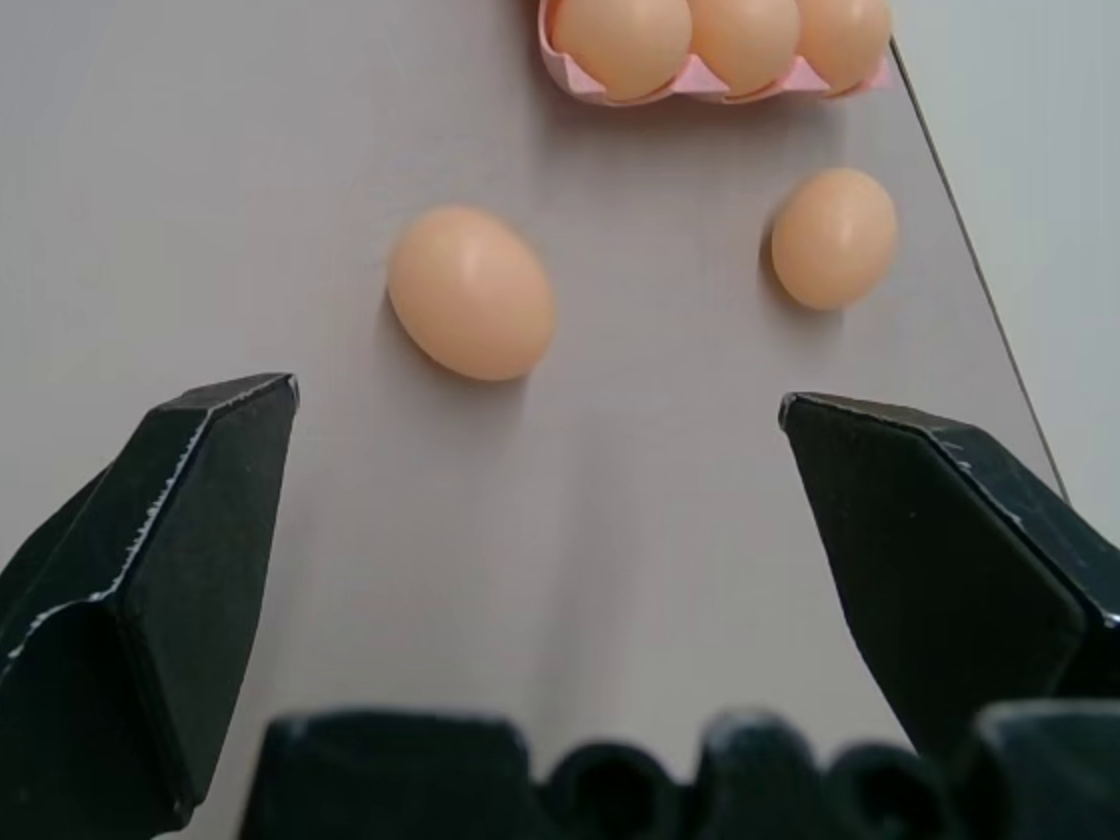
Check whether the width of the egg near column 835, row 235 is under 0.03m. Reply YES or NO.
NO

